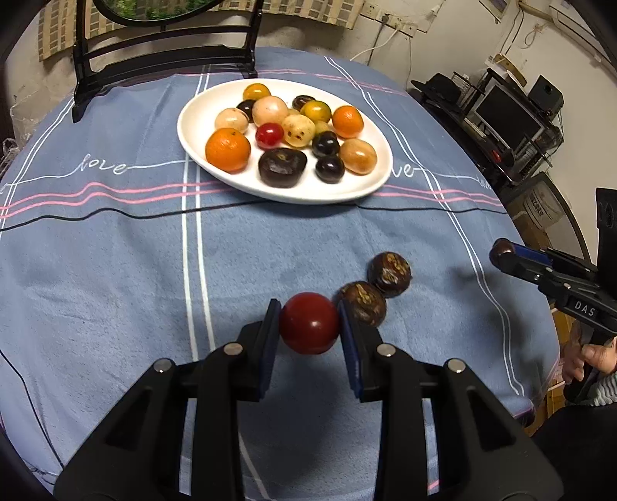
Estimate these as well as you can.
the round red fruit at pixel (309,328) or the white oval plate at pixel (201,116) in front: The round red fruit
the spot at pixel (126,288) vs the spot at pixel (140,85) farther: The spot at pixel (140,85)
farthest of the spot at pixel (439,89) and the blue striped tablecloth at pixel (116,270): The spot at pixel (439,89)
distance camera to the spot at pixel (204,238): 0.185 m
the round red fruit at pixel (309,328) distance from the spot at pixel (439,89): 1.346 m
the spot at pixel (170,182) z distance from camera: 0.200 m
the spot at pixel (298,392) depth: 0.140 m
the spot at pixel (217,347) range from camera: 0.143 m
